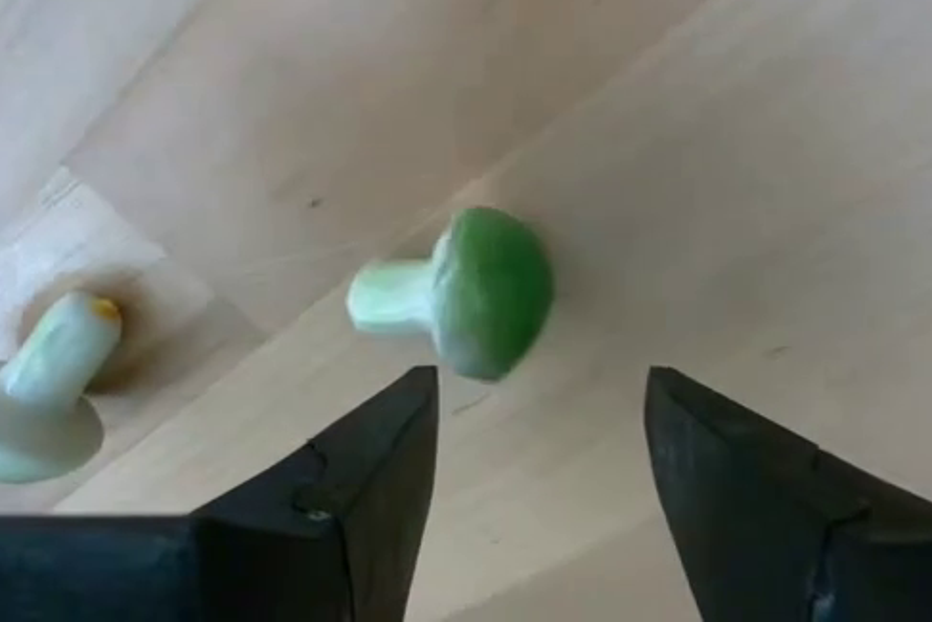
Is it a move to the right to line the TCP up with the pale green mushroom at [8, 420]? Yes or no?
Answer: No
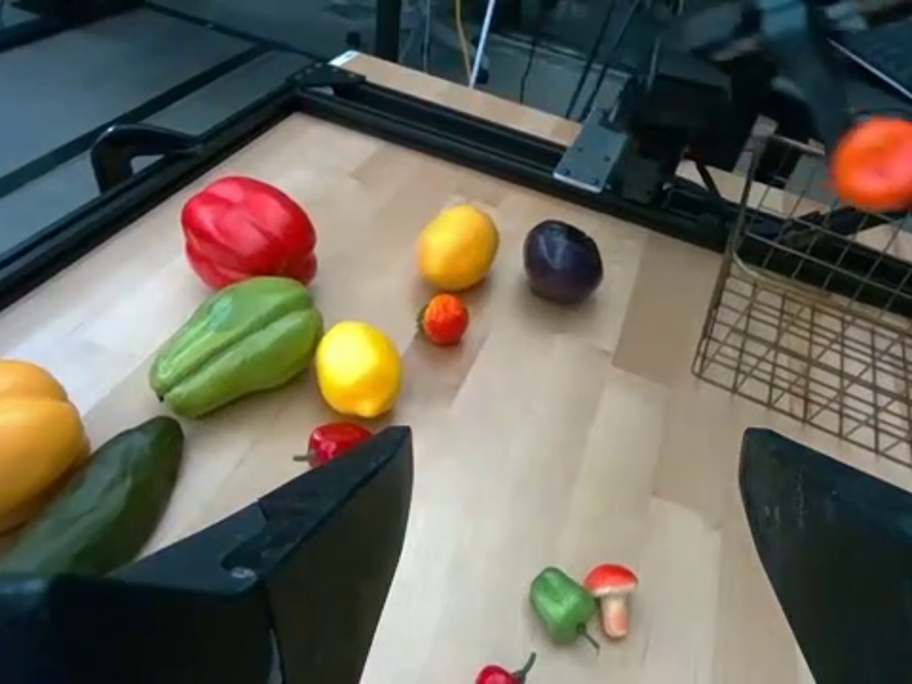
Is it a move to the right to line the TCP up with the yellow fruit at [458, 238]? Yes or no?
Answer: No
